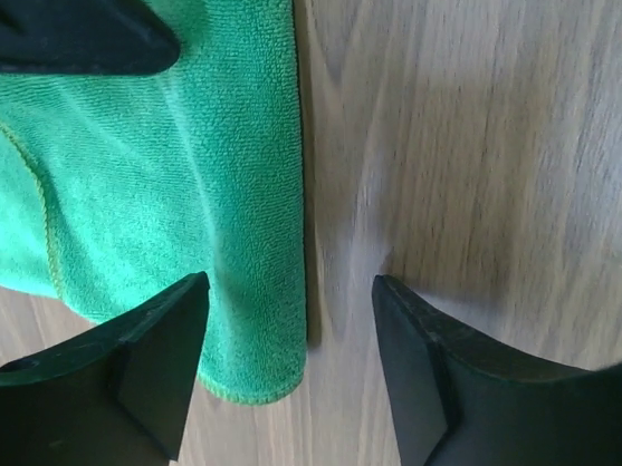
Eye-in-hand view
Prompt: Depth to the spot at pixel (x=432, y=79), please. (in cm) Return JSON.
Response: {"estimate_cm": 12.3}

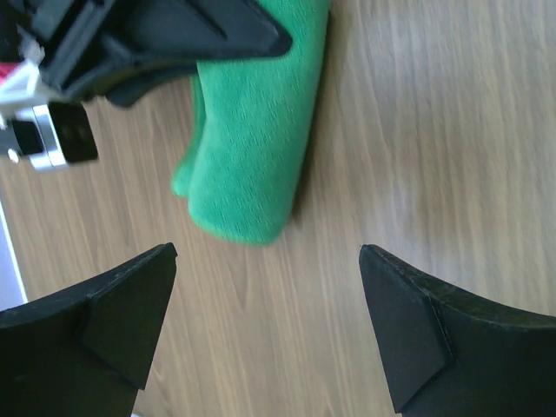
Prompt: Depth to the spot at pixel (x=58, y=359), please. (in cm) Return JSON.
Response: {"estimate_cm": 7.3}

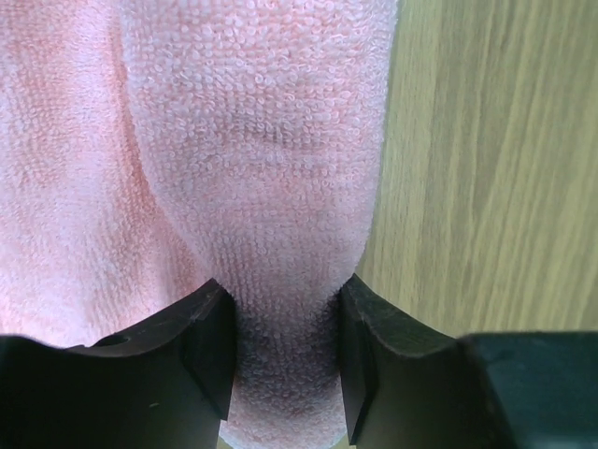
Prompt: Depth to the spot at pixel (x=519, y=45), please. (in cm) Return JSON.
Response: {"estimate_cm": 15.1}

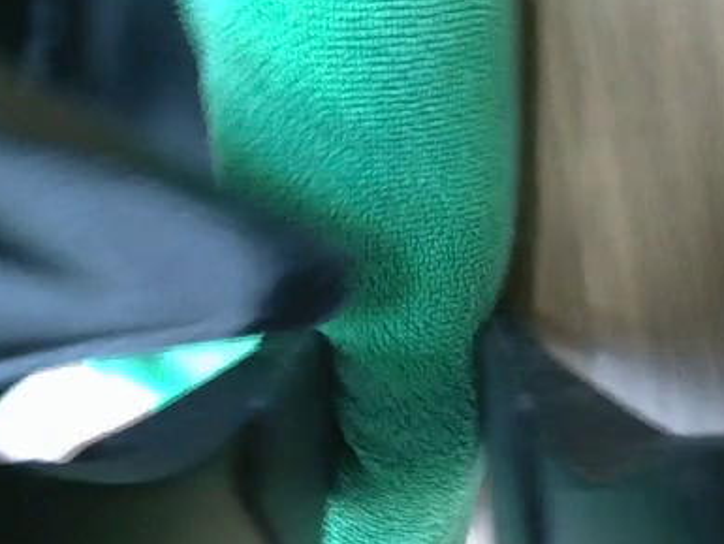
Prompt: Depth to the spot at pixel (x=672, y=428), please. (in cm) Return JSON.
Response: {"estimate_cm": 13.7}

